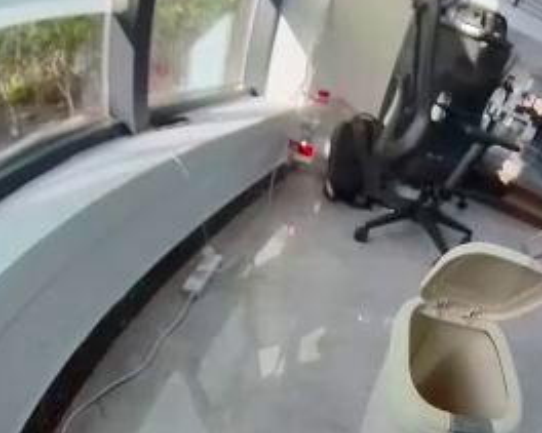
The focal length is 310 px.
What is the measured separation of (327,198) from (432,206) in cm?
56.6

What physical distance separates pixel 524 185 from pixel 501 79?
52.10 inches

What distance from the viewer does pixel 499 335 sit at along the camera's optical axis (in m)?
0.41

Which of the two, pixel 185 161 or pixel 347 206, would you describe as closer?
pixel 185 161

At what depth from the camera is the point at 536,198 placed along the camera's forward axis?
2.05 metres

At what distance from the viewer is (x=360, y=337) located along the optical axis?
88.4cm

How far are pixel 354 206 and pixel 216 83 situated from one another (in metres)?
0.97

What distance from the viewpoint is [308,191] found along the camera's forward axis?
1.76 m

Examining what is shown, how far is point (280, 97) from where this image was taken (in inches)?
73.03

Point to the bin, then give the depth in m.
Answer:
[450,395], 0.516 m

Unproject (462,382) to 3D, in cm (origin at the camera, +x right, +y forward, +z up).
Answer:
(37.4, 48.6, -33.1)

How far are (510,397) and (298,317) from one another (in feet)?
2.33

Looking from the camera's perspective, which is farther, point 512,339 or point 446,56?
point 446,56

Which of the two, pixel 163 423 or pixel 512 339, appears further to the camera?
pixel 512 339

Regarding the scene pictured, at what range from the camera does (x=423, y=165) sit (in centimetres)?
114.7

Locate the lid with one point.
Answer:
(491, 282)

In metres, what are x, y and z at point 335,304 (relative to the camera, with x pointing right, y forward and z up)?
(0.202, 1.014, -0.287)

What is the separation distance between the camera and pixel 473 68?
4.571 ft

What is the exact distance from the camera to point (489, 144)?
0.98 meters
